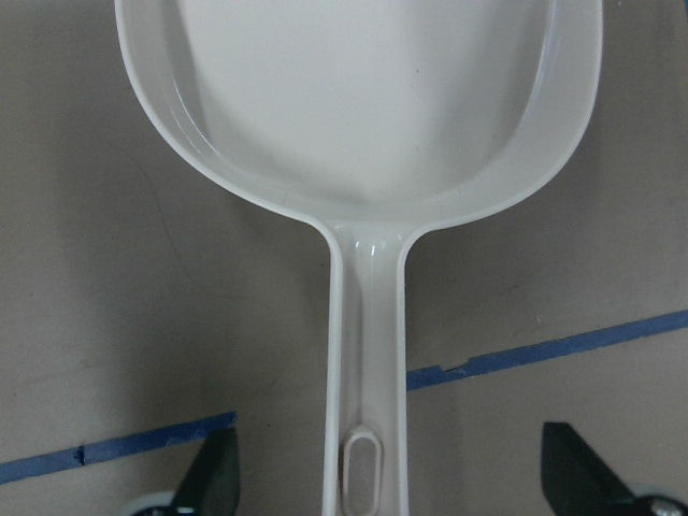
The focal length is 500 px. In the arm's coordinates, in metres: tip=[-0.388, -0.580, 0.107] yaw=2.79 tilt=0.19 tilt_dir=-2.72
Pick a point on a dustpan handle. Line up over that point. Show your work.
Dustpan handle: pixel (366, 355)
Spot straight below the gripper: (368, 410)
Offset right in the picture: about 0.000 m
Offset up in the picture: about 0.020 m
Picture right, in the arm's axes = (cos(yaw), sin(yaw)) = (cos(2.79), sin(2.79)) = (-0.939, 0.344)
Picture up, in the arm's axes = (-sin(yaw), cos(yaw)) = (-0.344, -0.939)
Move = offset right * picture right + offset up * picture up = 0.000 * (-0.939, 0.344) + 0.020 * (-0.344, -0.939) = (-0.007, -0.019) m
New position = tip + move = (-0.388, -0.580) + (-0.007, -0.019) = (-0.395, -0.599) m
Distance to move = sqrt((-0.007)^2 + (-0.019)^2) = 0.02025 m
Already lined up (within 0.02 m)? 0.02025 >= 0.02, so no
